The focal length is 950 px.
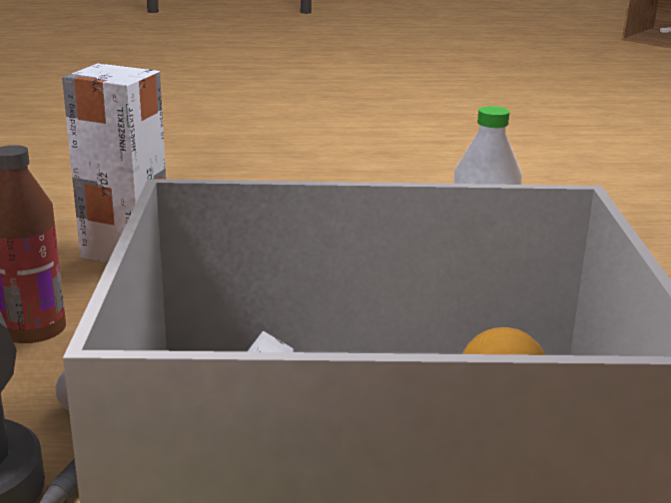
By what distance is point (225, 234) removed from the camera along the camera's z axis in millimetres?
850

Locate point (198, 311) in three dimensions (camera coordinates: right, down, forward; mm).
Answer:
(-127, 56, 882)

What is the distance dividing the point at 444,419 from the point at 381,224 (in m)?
0.292

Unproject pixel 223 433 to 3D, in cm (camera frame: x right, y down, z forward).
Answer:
(-6.9, 11.2, 58.8)

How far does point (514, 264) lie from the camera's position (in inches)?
34.09

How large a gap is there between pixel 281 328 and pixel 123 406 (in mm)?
322

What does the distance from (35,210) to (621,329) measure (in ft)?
1.705

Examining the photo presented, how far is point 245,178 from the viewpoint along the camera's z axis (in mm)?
1324

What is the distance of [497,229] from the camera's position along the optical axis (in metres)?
0.851

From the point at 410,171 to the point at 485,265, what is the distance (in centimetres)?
51.5

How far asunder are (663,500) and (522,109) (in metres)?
1.130

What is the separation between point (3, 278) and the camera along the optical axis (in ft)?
2.893

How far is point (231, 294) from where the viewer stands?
0.875 metres

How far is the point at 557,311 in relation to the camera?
2.910 feet

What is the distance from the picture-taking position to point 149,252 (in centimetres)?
79.9

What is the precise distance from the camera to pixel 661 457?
0.600 meters

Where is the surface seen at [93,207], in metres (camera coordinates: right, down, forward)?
(-0.265, -0.049, 1.045)
